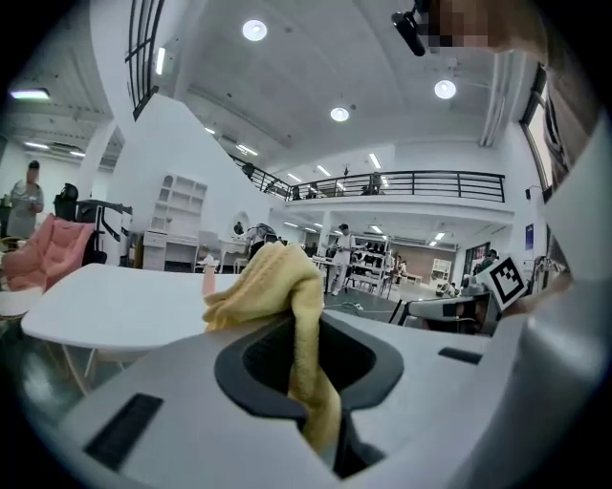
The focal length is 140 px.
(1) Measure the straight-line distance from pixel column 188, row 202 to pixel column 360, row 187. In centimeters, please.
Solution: 538
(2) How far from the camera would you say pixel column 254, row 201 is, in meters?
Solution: 4.05
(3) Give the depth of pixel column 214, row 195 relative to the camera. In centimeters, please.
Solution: 306
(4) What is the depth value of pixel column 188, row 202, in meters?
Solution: 2.60
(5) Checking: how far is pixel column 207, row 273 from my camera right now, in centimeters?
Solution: 56
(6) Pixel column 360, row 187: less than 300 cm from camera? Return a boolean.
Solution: false
